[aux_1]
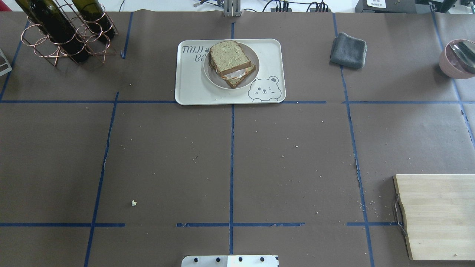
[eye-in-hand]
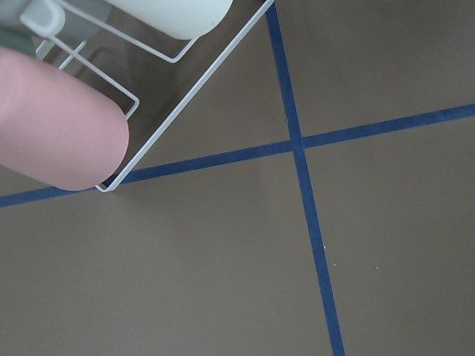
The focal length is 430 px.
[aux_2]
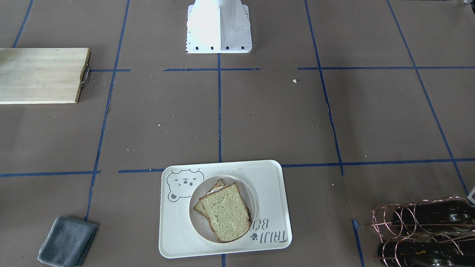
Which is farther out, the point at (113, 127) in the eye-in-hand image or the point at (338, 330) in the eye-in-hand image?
It would be the point at (338, 330) in the eye-in-hand image.
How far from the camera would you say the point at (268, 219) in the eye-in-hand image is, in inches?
The point at (268, 219) in the eye-in-hand image sits about 14.3 inches away.
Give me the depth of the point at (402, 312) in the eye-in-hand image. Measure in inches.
I'd say 13.9 inches.
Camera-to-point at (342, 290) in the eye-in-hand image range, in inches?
Looks like 14.1 inches.
